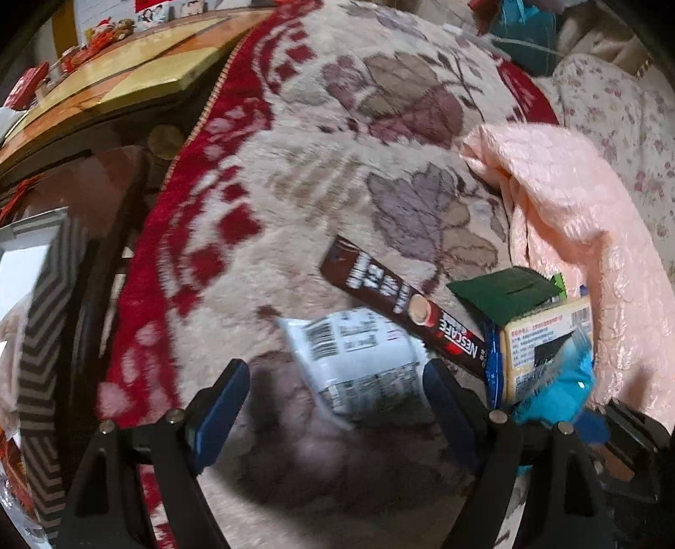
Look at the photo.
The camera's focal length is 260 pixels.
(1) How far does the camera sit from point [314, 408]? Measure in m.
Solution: 0.120 metres
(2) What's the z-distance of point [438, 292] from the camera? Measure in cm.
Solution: 16.7 centimetres
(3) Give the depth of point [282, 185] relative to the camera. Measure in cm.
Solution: 18.2 centimetres
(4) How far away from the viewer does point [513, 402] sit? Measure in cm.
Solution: 12.5 centimetres
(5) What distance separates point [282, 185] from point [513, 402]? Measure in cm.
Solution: 21.7 centimetres
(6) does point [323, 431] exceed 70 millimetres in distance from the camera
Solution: Yes
